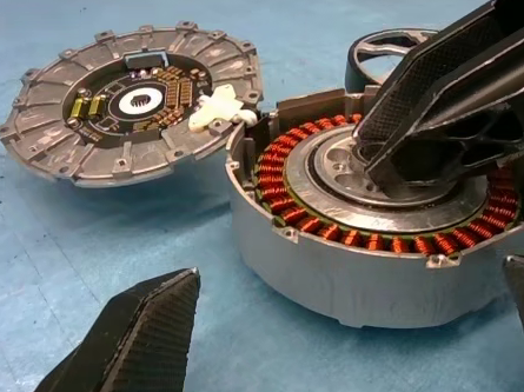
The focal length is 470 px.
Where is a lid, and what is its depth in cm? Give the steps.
Position in the image: (132, 103)
Edge pixels: (4, 123), (260, 87)
Span in the image = √((260 - 4)² + (123 - 87)²) = 259 px
True span ≈ 8.8 cm
Distance from the camera = focal length × true span / span in the image = 470 × 8.8 / 259 = 16.0 cm
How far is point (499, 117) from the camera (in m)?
0.10
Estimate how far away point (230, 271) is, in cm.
14.0
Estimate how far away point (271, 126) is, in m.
0.16
